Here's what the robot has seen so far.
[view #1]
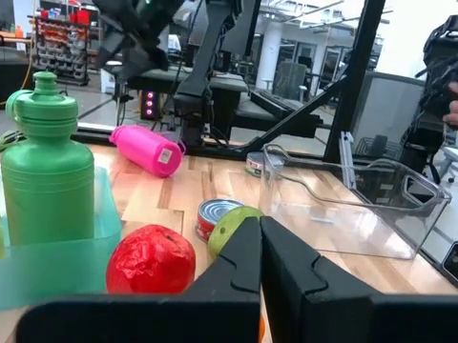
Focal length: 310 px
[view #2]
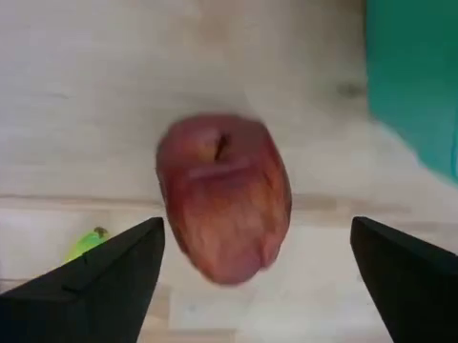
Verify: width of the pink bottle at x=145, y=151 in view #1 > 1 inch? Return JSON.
{"value": true}
